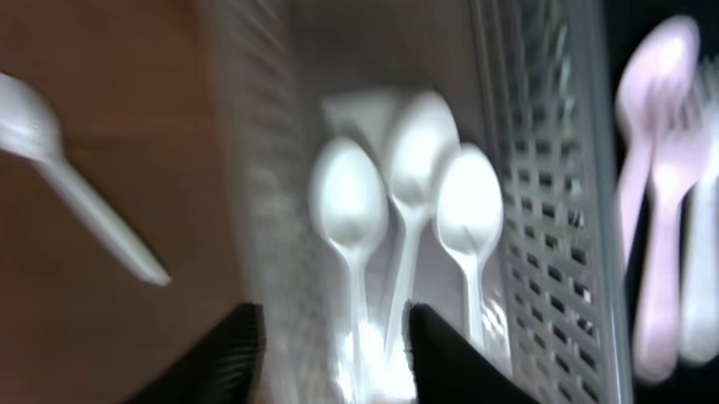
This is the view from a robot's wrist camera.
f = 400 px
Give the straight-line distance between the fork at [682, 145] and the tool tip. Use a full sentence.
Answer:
From the end effector fingertips to the fork at [682, 145] it is 22.5 centimetres.
